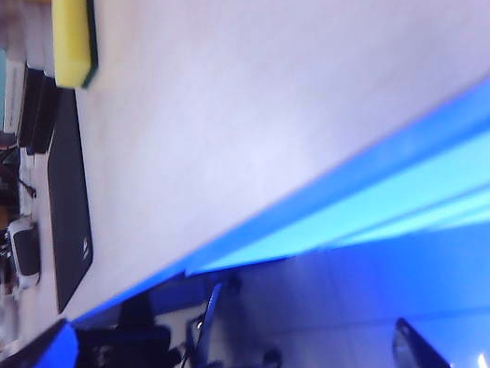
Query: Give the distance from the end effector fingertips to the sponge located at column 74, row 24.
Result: around 426mm
